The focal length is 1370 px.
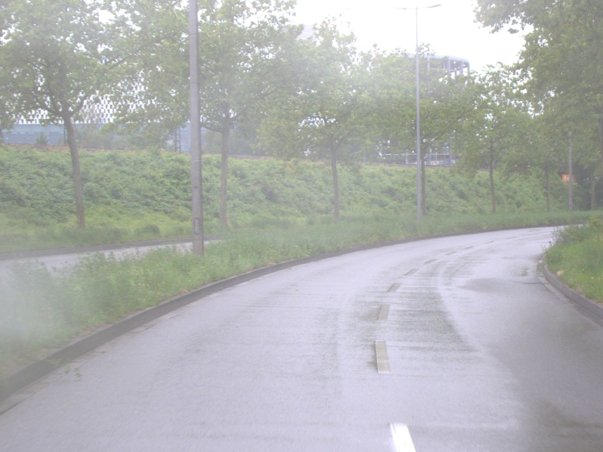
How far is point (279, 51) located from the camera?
2600 inches

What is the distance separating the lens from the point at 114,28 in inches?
1786

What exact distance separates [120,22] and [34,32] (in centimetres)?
322

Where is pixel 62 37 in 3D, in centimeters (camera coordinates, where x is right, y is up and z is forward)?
(-741, 580, 4215)

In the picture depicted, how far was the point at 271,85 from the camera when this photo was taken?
63.3 m

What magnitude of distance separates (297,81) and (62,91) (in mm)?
19817

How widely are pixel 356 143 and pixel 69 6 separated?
36330mm

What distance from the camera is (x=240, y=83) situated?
207 feet

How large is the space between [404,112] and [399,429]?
6813 cm

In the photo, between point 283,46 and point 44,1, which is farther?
point 283,46

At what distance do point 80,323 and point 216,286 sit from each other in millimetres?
8754

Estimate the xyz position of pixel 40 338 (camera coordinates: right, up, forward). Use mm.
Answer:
(-2404, -1031, 12585)

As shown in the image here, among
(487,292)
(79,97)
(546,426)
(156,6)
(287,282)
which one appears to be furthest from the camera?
(79,97)

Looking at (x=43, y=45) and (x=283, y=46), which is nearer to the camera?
(x=43, y=45)

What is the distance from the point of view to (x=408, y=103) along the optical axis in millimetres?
74079

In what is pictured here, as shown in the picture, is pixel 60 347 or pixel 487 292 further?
pixel 487 292

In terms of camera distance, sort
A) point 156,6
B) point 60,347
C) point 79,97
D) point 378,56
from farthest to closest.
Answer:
point 378,56
point 79,97
point 156,6
point 60,347

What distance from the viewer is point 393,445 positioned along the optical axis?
28.7 feet

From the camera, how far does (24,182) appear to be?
78647mm

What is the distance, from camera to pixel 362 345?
1545 cm

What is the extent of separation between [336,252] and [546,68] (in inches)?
480

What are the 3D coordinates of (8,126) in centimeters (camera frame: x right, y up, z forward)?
(-1074, 363, 4996)

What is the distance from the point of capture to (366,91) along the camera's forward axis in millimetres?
74703
